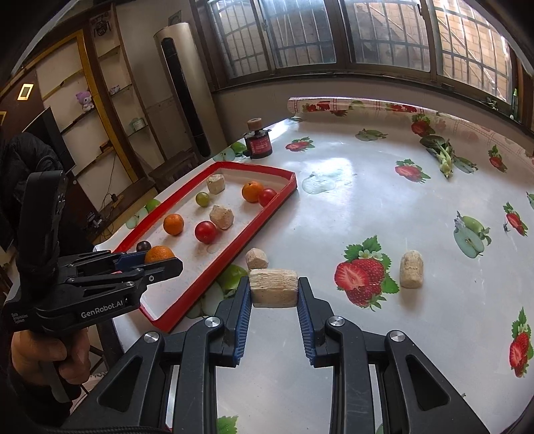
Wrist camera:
In the image, the cork lid is, relative to the tray at [166, 302], on the right.
With the beige block at [273, 288] as reference, camera depth of the cork lid: farther.
Horizontal move in the image needed to bring the beige block at [273, 288] to the tray at [166, 302]: left.
Looking at the image, the tray at [166, 302] is positioned relative to the cork lid in this vertical direction: down.
Along the image's vertical axis, the cork lid is displaced from the beige block at [273, 288] in this direction: up.
